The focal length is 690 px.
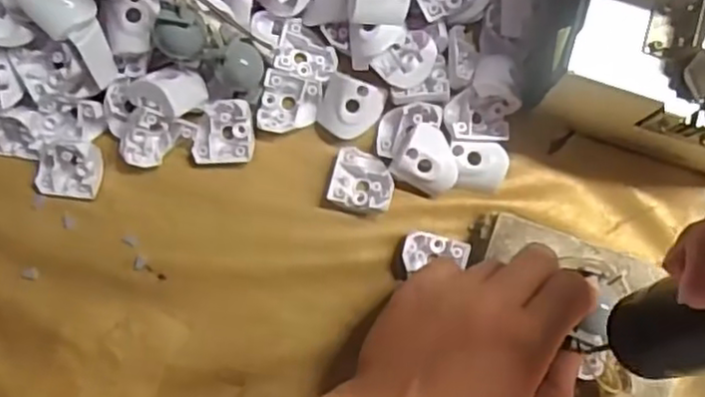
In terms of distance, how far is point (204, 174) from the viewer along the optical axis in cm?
36.3

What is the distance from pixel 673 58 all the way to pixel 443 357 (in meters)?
0.16

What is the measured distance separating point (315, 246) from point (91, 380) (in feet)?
0.42

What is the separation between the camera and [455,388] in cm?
26.3

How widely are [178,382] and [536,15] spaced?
0.26 m

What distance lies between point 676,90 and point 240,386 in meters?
0.25

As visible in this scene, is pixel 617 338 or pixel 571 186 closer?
pixel 617 338

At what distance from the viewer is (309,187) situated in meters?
0.36

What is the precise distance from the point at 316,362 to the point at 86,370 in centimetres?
11.4

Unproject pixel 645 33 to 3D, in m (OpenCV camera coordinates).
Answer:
(0.130, -0.073, 0.298)

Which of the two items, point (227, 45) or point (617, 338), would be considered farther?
point (227, 45)

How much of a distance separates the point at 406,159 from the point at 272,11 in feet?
0.35

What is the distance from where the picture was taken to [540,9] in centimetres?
36.1

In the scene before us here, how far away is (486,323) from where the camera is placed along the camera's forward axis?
0.27 meters

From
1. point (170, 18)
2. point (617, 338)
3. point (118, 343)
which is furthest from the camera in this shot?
point (118, 343)

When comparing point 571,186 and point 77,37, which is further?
point 571,186

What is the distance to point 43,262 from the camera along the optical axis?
14.21 inches

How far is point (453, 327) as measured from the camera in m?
0.27

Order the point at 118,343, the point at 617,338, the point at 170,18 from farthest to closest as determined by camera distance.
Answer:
the point at 118,343 > the point at 170,18 > the point at 617,338

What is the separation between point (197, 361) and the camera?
1.144 feet

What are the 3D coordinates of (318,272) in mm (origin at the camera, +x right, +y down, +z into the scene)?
(-17, 37, 353)

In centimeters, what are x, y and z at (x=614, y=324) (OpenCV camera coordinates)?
(10.1, 4.8, 26.4)

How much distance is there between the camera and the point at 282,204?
35.6 cm
